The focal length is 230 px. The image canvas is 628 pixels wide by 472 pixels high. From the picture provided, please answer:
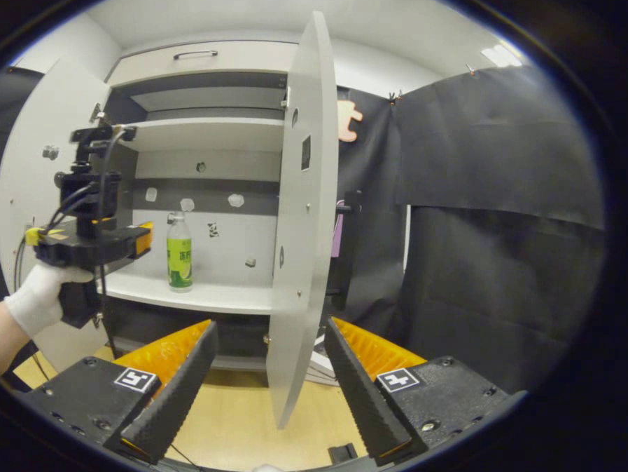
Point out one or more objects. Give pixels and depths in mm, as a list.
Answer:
- bottle [180, 253]: 448 mm

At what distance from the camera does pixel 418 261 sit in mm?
958

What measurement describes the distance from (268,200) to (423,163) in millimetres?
724

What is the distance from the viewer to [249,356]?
0.526 meters

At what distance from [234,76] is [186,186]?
423 millimetres

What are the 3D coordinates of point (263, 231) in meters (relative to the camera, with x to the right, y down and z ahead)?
(-0.163, -0.016, 0.718)

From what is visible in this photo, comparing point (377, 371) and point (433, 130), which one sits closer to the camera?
point (377, 371)

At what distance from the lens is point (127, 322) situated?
18.86 inches

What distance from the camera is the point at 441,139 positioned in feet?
2.509

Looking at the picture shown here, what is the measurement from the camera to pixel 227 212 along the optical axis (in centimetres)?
67.5

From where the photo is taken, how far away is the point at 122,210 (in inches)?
19.50

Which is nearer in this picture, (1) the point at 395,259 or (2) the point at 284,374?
(2) the point at 284,374

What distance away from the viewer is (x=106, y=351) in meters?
0.422

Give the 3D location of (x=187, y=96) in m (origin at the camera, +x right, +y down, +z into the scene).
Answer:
(-0.332, -0.463, 0.449)

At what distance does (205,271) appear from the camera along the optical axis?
0.678 metres

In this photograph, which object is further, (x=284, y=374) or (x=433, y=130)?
(x=433, y=130)

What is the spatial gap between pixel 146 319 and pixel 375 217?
1072mm

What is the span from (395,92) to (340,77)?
354mm
